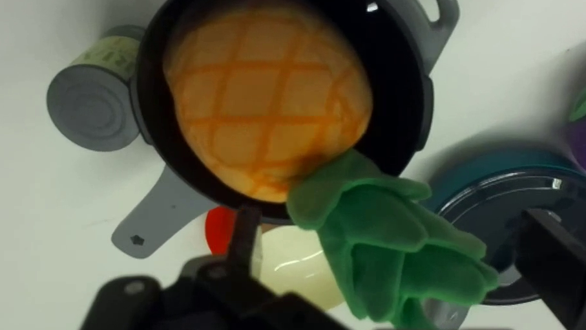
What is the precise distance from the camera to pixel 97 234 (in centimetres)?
33.8

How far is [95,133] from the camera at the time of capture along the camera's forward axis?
22.2cm

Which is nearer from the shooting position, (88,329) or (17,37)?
(88,329)

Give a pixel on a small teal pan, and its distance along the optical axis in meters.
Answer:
(486,173), 0.265 meters

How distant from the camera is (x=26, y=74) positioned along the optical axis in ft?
0.894

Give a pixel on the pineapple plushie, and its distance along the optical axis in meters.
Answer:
(267,92), 0.167 meters

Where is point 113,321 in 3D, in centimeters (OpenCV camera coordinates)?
(-3.7, 3.2, 9.7)

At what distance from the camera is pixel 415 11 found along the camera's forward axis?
0.162 meters

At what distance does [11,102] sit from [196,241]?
0.475ft

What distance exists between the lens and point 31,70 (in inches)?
10.68

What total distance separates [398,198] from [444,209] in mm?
109

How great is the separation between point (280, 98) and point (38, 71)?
178 mm

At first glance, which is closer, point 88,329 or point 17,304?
point 88,329

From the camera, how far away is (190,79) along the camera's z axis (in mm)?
177

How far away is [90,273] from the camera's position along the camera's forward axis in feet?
1.179

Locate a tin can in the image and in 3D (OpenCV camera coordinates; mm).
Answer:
[93,104], at (-90, -27, 214)

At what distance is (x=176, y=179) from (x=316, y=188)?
8.0 centimetres

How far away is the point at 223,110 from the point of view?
0.171 meters

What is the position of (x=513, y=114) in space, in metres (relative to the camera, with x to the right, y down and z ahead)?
(0.129, -0.029, 0.276)

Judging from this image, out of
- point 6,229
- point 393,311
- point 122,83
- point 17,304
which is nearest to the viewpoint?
point 393,311
